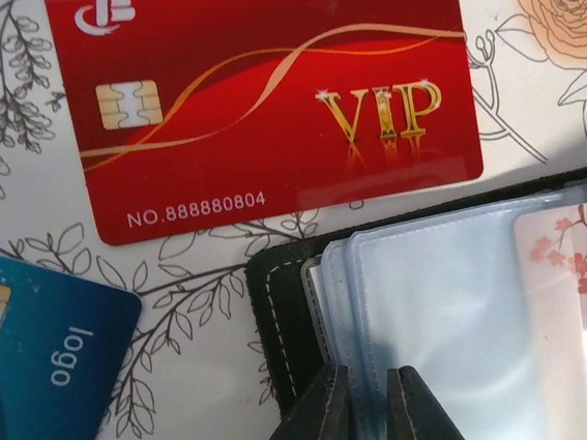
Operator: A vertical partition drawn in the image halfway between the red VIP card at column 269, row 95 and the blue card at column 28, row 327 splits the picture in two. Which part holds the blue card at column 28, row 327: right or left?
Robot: left
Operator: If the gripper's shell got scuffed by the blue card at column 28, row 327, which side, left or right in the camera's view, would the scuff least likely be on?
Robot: right
